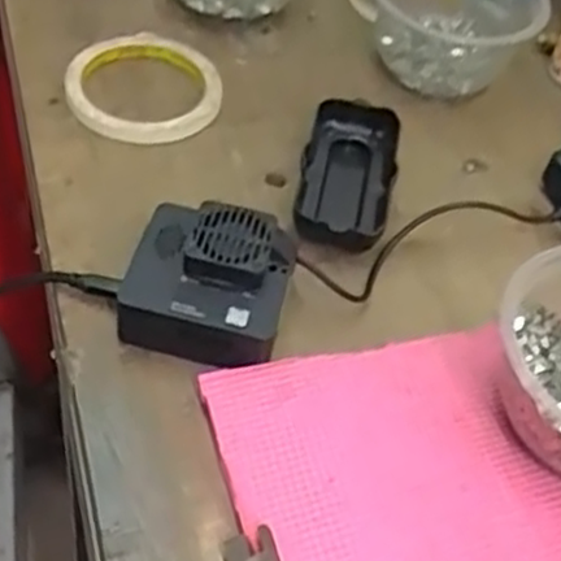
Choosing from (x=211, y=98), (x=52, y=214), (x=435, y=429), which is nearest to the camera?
(x=435, y=429)

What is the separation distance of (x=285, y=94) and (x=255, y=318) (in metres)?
0.20

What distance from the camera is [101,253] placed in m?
0.46

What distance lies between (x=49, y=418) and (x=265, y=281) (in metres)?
0.78

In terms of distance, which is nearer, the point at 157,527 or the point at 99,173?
the point at 157,527

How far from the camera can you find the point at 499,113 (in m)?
0.59

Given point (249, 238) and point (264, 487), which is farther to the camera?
point (249, 238)

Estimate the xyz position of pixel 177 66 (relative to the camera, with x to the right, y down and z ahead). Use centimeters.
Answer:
(-6.7, -13.8, 57.6)

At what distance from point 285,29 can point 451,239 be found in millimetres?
208

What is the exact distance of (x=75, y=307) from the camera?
451 mm

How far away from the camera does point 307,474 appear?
400 mm

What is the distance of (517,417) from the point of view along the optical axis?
403mm

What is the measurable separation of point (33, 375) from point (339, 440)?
0.72 metres

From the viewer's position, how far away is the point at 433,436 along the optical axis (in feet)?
1.40

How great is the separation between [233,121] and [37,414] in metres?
0.70

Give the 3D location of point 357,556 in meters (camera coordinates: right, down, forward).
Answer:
(0.032, 0.115, 0.380)

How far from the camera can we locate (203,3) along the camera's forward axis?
60.2 cm

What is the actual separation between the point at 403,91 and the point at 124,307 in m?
0.27

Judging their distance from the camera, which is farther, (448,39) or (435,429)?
(448,39)

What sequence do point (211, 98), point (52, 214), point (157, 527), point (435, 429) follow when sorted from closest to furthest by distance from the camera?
1. point (157, 527)
2. point (435, 429)
3. point (52, 214)
4. point (211, 98)

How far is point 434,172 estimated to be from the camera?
1.799ft

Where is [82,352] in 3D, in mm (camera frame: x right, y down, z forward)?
(-97, 35, 436)

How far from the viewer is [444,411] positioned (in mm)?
436
